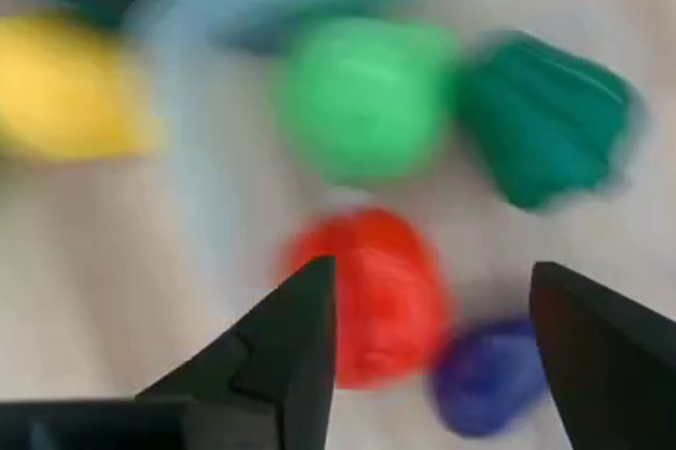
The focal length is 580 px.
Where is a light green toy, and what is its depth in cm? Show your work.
Location: (368, 67)
Opposite edges: (278, 90), (449, 113)
Apparent size = √((449 - 278)² + (113 - 90)²) = 173 px
Real size ≈ 4.9 cm
Depth = focal length · real size / apparent size = 580 · 4.9 / 173 = 16.4 cm
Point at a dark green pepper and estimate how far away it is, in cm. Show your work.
Location: (547, 103)
Opposite edges: (457, 94), (613, 158)
Apparent size = √((613 - 457)² + (158 - 94)²) = 169 px
Real size ≈ 4.9 cm
Depth = focal length · real size / apparent size = 580 · 4.9 / 169 = 16.8 cm
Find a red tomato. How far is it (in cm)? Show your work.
Location: (388, 278)
Opposite edges: (339, 216), (409, 373)
Apparent size = √((409 - 339)² + (373 - 216)²) = 172 px
Real size ≈ 4.8 cm
Depth = focal length · real size / apparent size = 580 · 4.8 / 172 = 16.2 cm
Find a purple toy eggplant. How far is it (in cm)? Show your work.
Location: (488, 380)
Opposite edges: (475, 329), (500, 431)
Apparent size = √((500 - 475)² + (431 - 329)²) = 105 px
Real size ≈ 3.5 cm
Depth = focal length · real size / apparent size = 580 · 3.5 / 105 = 19.3 cm
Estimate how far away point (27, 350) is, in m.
0.208
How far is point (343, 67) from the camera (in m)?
0.152
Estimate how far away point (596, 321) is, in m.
0.083
